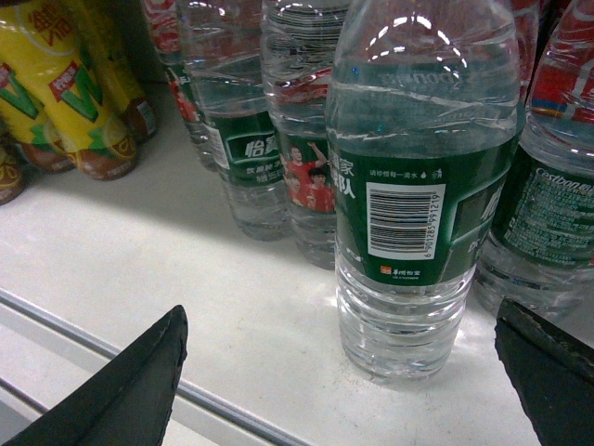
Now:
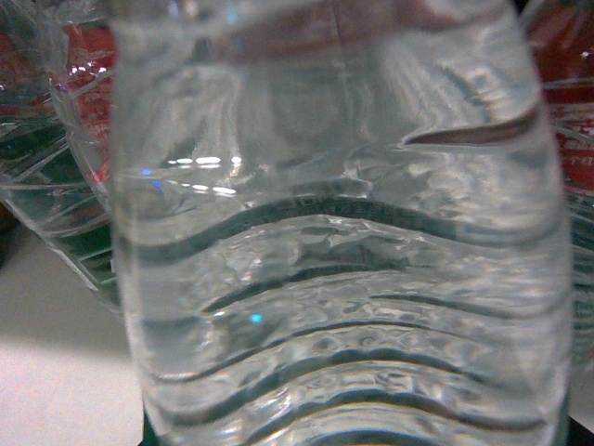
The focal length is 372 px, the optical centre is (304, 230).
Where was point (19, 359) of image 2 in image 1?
[144, 228]
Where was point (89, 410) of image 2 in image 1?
[192, 268]
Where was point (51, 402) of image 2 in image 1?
[165, 259]
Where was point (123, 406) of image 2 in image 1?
[218, 271]
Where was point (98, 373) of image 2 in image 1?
[201, 247]
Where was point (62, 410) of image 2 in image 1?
[173, 265]
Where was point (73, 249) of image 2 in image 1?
[224, 131]
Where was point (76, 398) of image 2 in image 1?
[183, 259]
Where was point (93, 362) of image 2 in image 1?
[197, 240]
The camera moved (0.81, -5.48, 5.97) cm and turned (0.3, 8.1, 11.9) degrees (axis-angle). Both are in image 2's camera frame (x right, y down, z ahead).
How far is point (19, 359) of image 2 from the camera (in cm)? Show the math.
Same point in image 1: (144, 228)
Lens distortion: small
With the camera's turn undone = (144, 228) rotated by (-0.3, -8.1, -11.9) degrees = (81, 271)
Shift in y = 271 - 359 = -88 px
Pixels from centre = 271 - 230 = 41 px
Depth = (focal length · move down - pixels from centre · move ahead) / shift = (372 · (-5.48) - 41 · 5.97) / (-88) = (-2038.56 - 244.77) / (-88) = -2283.33 / (-88) = 25.9 cm
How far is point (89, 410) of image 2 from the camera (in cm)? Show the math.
Same point in image 1: (192, 268)
Lens distortion: small
With the camera's turn undone = (192, 268) rotated by (-0.3, -8.1, -11.9) degrees = (143, 301)
Shift in y = 301 - 410 = -109 px
Pixels from centre = 301 - 230 = 71 px
Depth = (focal length · move down - pixels from centre · move ahead) / shift = (372 · (-5.48) - 71 · 5.97) / (-109) = (-2038.56 - 423.87) / (-109) = -2462.43 / (-109) = 22.6 cm
